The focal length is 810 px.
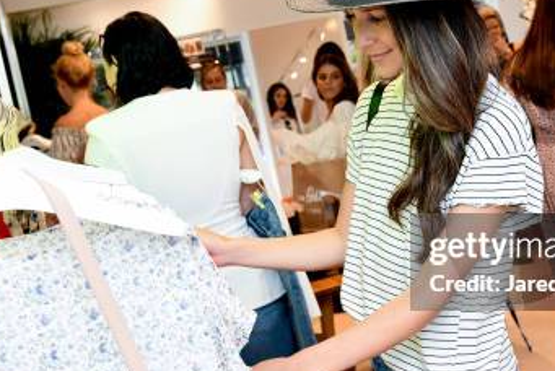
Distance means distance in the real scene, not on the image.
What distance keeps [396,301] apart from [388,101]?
0.42m

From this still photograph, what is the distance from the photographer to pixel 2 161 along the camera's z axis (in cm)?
103

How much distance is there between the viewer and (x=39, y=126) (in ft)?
21.7

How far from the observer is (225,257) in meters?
1.54

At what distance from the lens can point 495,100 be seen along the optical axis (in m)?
1.34

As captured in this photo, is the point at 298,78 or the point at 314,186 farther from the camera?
the point at 298,78

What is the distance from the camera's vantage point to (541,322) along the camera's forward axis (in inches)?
166

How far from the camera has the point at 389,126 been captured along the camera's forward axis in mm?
1504

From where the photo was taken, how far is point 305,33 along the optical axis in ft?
23.1

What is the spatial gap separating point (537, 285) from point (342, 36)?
5067 millimetres

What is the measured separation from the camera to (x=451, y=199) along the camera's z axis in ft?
4.28

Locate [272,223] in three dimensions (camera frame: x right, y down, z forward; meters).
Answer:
(-0.01, 0.11, 2.28)

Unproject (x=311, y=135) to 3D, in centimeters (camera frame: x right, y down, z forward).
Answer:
(16, -23, 376)

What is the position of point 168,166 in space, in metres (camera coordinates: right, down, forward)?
(-0.29, -0.05, 2.15)

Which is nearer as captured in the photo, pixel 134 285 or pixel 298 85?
pixel 134 285

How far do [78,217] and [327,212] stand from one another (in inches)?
107

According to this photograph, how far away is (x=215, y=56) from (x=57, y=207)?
6120 millimetres

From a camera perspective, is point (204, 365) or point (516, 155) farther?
point (516, 155)

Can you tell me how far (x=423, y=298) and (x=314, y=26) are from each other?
19.4 feet

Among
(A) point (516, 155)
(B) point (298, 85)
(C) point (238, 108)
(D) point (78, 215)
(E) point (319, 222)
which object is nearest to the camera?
(D) point (78, 215)

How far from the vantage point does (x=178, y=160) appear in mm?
2153

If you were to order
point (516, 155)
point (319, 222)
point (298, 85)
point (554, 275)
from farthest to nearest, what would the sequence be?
1. point (298, 85)
2. point (319, 222)
3. point (554, 275)
4. point (516, 155)

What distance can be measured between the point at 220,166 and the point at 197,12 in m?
5.37
